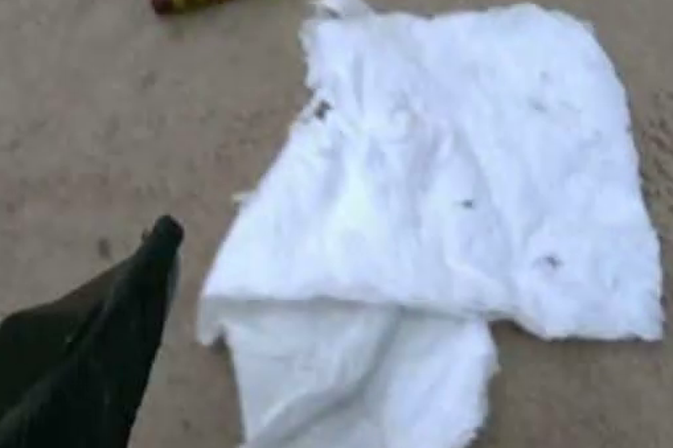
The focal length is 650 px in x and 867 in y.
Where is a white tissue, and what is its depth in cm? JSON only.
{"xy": [435, 254], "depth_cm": 18.5}
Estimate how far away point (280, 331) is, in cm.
16.8
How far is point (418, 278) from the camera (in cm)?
18.0
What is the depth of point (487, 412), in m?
0.173
